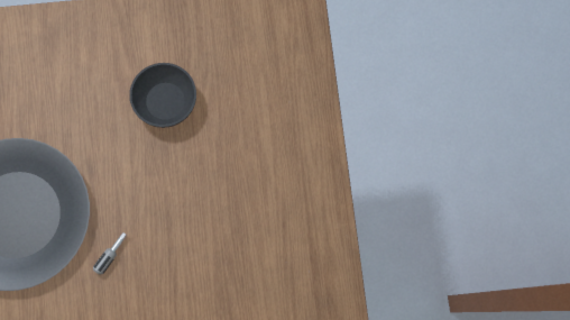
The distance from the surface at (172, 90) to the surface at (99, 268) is 32 cm.
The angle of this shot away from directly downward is 14°.
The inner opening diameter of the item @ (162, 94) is 10 cm.
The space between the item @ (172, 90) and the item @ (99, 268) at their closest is 18 cm.
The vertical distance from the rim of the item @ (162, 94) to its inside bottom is 3 cm.
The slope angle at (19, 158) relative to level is 21°.
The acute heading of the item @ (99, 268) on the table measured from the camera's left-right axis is 56°.
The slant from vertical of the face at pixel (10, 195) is 90°.
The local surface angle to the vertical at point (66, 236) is 69°.
